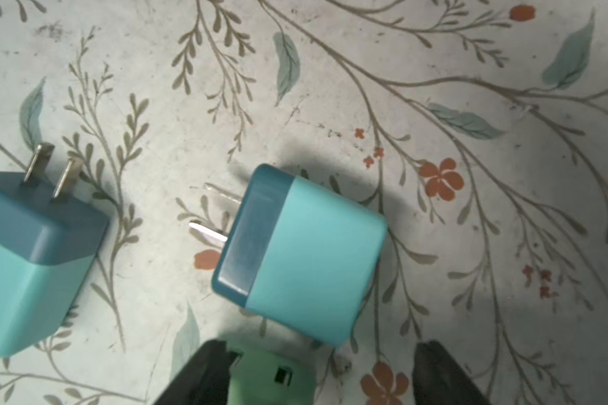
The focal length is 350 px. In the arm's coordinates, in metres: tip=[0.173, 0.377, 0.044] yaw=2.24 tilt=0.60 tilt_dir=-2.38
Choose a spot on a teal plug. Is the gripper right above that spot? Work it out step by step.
Teal plug: pixel (15, 242)
Where the gripper would land: (333, 350)
Offset right in the image ≈ -0.099 m
Offset up in the image ≈ 0.027 m
Image right, in the arm's axes = (cos(yaw), sin(yaw)) = (cos(2.24), sin(2.24)) = (-0.620, 0.784)
Image up, in the arm's axes = (-sin(yaw), cos(yaw)) = (-0.784, -0.620)
Move = offset right × image right + offset up × image up = -0.099 × (-0.620, 0.784) + 0.027 × (-0.784, -0.620) = (0.040, -0.094) m
Target = tip + move = (0.173, 0.377) + (0.040, -0.094) = (0.213, 0.283) m
Length of the move = √(0.040² + (-0.094)²) = 0.102 m
Lined up (within 0.02 m)? 0.102 ≥ 0.02, so no
